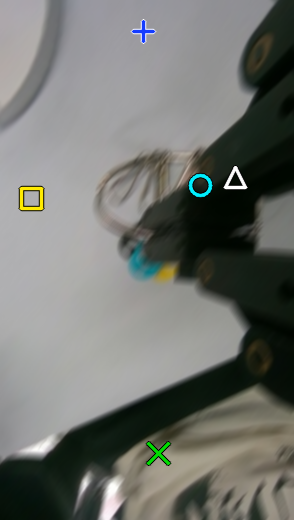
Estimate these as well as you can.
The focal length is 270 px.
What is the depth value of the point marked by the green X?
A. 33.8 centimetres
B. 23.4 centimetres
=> A
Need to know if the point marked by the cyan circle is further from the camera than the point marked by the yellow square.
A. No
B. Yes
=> A
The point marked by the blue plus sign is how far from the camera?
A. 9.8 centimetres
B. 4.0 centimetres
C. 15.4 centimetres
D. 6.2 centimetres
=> C
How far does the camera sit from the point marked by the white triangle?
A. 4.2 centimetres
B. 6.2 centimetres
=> B
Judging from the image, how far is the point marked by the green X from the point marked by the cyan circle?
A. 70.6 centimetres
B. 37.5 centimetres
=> B
